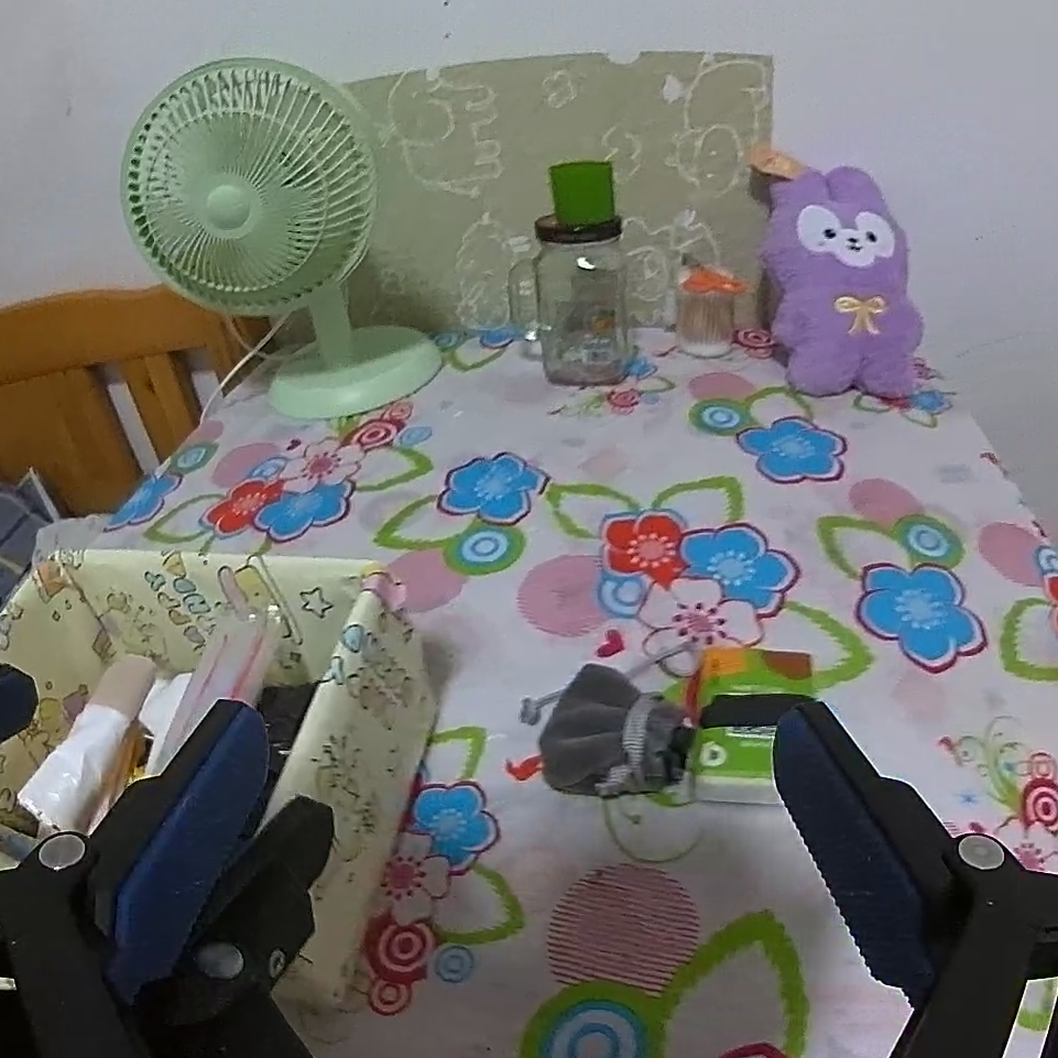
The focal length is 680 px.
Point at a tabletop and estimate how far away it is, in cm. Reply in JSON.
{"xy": [909, 761], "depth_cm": 25.9}
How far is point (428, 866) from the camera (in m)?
0.254
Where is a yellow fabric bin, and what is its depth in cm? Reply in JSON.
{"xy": [360, 728], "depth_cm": 22.5}
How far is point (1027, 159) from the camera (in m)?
0.463
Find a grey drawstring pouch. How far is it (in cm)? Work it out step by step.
Pixel: (618, 744)
Edges: (538, 733), (690, 729)
Span in pixels = sqrt((690 - 538)^2 + (733 - 729)^2) = 152 px
True span ≈ 6.3 cm
Depth = focal length * true span / span in pixels = 680 * 6.3 / 152 = 28.2 cm
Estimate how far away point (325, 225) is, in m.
0.447
